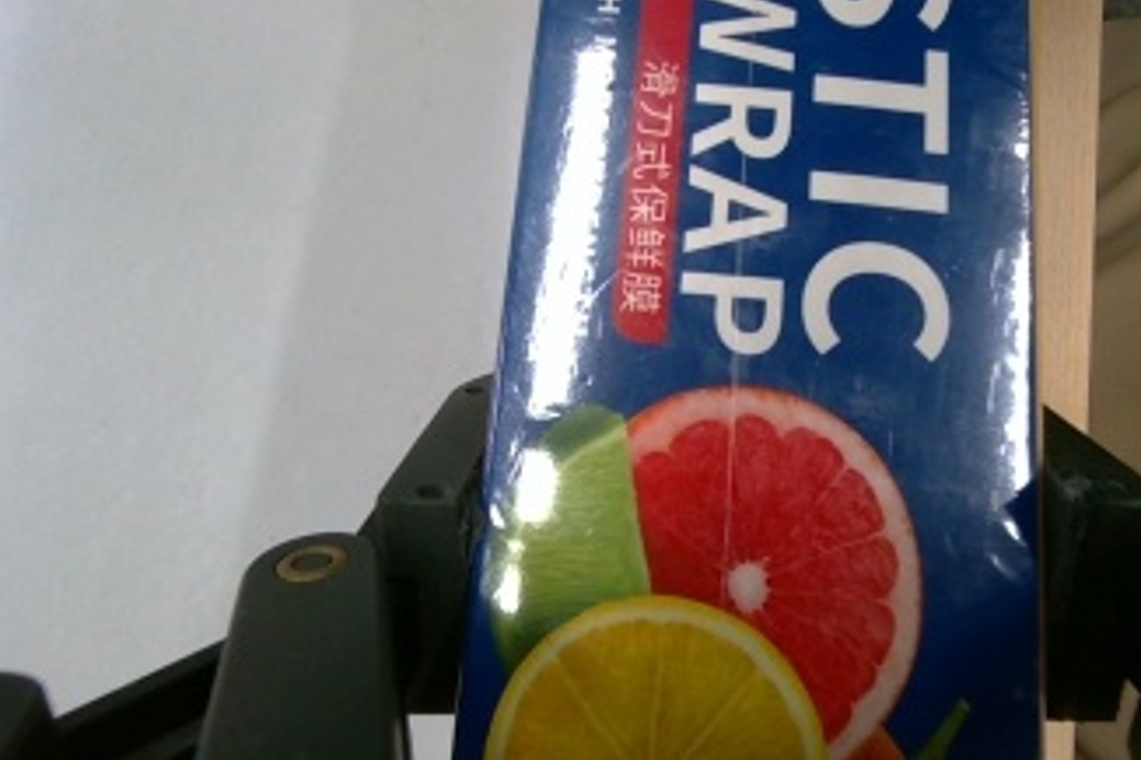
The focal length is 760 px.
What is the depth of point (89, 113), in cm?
16.4
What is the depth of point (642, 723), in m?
0.071
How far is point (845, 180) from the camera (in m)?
0.084
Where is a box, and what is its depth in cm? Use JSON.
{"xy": [754, 649], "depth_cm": 7.2}
